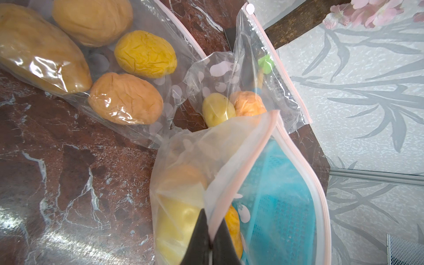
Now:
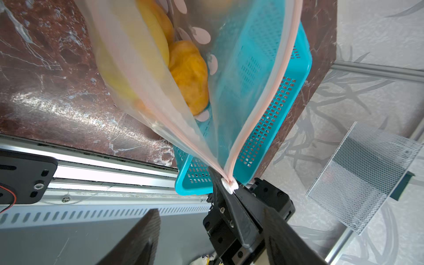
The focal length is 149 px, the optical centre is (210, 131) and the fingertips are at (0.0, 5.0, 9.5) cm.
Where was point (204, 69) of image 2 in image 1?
[237, 220]
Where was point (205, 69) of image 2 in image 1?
[237, 219]
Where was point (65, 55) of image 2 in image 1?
[117, 214]
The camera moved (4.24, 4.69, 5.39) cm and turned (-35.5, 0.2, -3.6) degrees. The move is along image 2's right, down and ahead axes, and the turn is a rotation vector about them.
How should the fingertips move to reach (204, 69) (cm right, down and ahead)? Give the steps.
Same point in image 1: (237, 220)
Lens distortion: small, but non-square pixels can throw off triangulation
Depth by eye ~ 19.1 cm
Right of the camera ~ -0.9 cm
Down from the camera ~ -7.4 cm
From the fingertips = (right, down, depth) - fingertips = (-0.9, -7.4, 19.1) - (0.0, 5.0, 9.5) = (-0.9, -12.4, 9.6) cm
Between the fingers? no
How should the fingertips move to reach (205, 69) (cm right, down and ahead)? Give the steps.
Same point in image 1: (237, 219)
Lens distortion: small, but non-square pixels can throw off triangulation
Depth by eye ~ 19.2 cm
Right of the camera ~ -0.8 cm
Down from the camera ~ -7.5 cm
From the fingertips = (right, down, depth) - fingertips = (-0.8, -7.5, 19.2) - (0.0, 5.0, 9.5) = (-0.8, -12.5, 9.7) cm
Between the fingers? no
